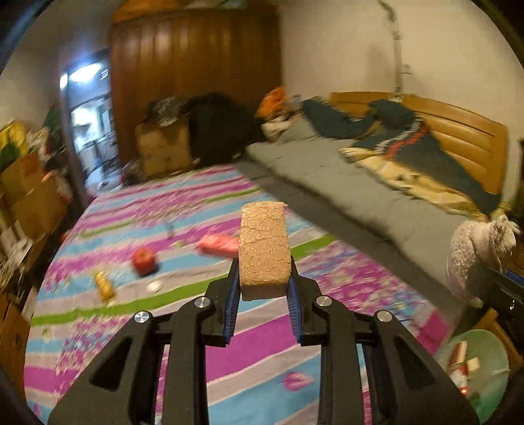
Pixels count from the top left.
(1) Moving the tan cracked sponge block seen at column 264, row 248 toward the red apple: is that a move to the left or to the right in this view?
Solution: left
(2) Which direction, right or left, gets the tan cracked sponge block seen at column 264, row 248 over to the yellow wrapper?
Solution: left
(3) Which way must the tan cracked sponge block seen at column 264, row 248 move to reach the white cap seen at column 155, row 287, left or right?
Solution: left
